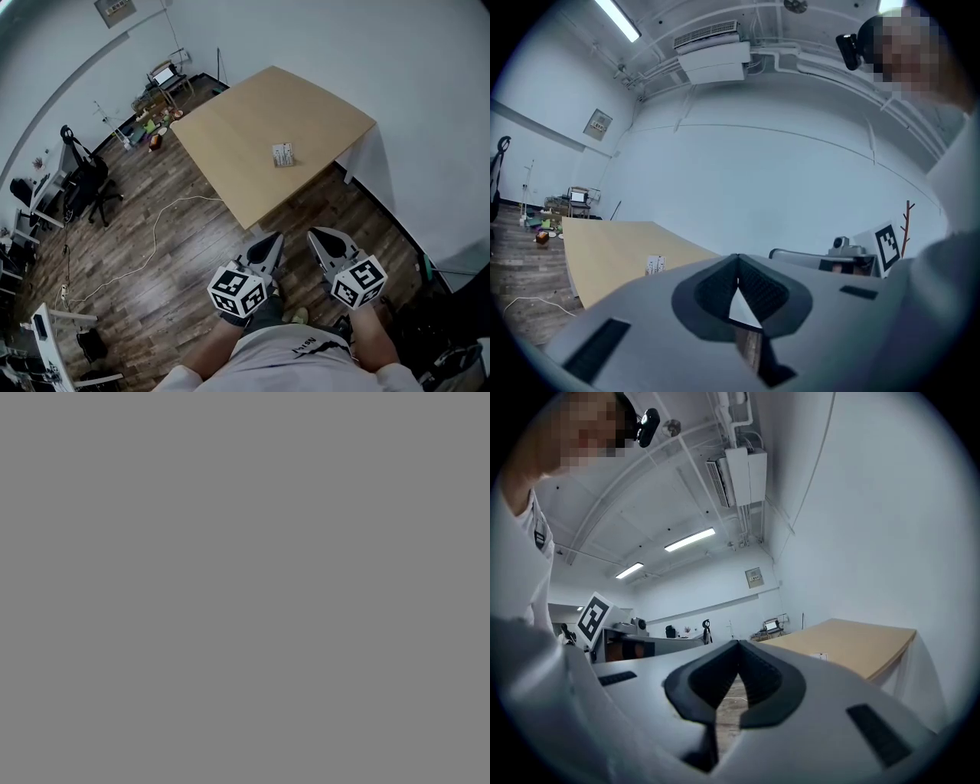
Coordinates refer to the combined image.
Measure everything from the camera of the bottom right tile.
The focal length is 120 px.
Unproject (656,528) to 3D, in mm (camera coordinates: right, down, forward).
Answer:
(-2005, -1425, 2313)

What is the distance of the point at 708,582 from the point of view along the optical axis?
3.662 meters

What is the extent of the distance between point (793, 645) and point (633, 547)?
4190 millimetres

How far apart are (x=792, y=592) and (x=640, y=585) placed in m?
5.680

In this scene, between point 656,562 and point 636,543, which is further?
point 656,562

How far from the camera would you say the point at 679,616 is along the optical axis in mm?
3768

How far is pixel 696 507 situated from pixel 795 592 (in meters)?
2.760

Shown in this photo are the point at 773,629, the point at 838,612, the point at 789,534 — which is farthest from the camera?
the point at 773,629

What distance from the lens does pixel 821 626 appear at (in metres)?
1.073

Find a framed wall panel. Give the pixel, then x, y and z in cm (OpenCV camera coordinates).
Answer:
[754,577], at (49.1, -27.3, 345.6)

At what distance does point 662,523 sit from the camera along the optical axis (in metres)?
2.281

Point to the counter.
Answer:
[865, 644]

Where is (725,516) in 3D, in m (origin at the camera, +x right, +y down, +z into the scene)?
(-0.315, -1.607, 2.426)

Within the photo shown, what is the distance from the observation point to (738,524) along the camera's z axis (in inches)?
112.94

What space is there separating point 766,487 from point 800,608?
254.7 centimetres

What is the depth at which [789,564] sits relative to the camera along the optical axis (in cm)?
221.9

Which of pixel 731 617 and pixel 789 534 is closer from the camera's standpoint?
pixel 789 534

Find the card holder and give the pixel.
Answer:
(819, 657)

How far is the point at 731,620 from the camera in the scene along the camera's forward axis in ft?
11.519

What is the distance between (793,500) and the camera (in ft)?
4.271
